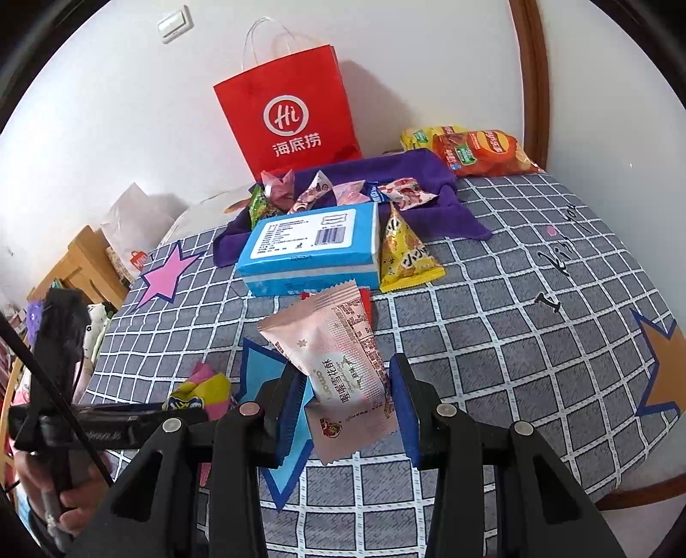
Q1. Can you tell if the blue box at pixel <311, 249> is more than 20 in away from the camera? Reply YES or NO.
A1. NO

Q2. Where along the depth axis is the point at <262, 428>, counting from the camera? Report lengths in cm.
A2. 7.2 cm

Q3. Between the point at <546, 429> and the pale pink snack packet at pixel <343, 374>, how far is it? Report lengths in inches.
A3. 7.0 in

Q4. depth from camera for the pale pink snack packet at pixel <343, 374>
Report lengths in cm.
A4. 10.4 cm

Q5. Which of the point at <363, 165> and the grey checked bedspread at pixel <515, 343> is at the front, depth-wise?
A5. the grey checked bedspread at pixel <515, 343>

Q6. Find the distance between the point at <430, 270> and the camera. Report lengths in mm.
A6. 270 mm

